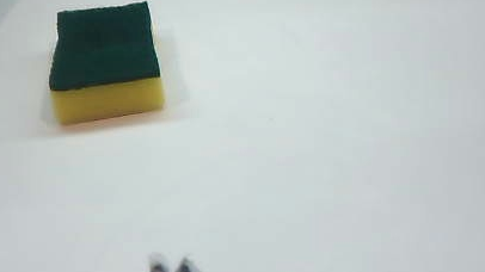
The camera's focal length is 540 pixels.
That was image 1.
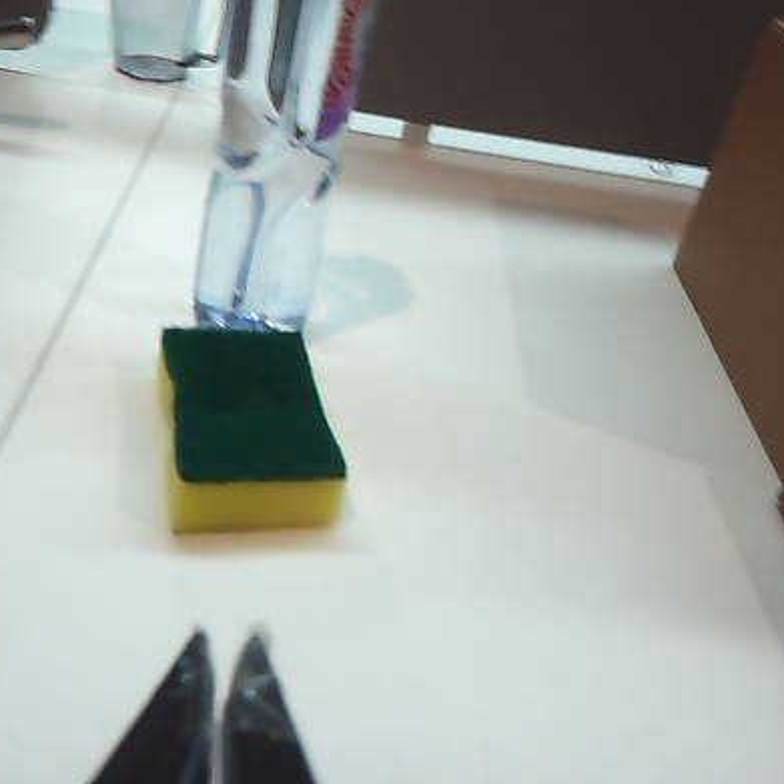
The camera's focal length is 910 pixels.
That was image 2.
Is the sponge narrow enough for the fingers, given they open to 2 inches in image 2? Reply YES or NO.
NO.
